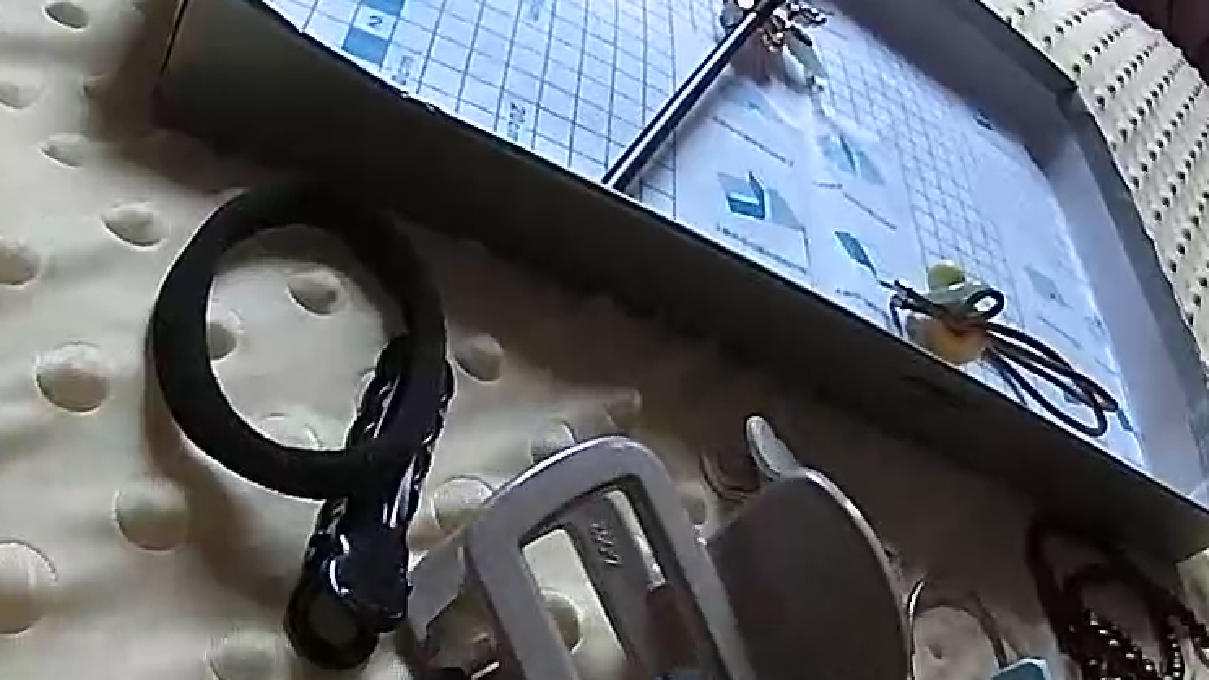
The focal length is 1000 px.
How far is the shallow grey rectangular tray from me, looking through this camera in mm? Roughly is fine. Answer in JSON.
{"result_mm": 158}
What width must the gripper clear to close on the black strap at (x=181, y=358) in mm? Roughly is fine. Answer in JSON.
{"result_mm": 45}
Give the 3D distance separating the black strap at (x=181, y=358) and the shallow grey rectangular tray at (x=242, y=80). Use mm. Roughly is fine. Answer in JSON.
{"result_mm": 61}
